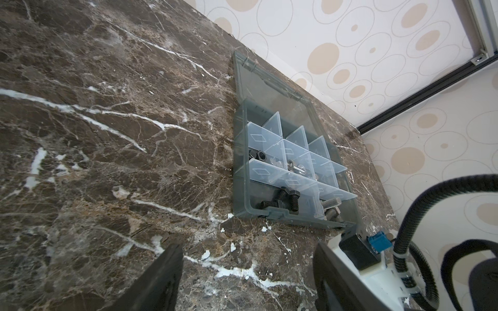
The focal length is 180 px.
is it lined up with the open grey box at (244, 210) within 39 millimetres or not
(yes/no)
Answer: No
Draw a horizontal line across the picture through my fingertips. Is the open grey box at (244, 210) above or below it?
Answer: Above
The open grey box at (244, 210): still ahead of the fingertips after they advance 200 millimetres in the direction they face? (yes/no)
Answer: No
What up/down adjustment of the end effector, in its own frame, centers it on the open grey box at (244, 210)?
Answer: Down: 74 millimetres
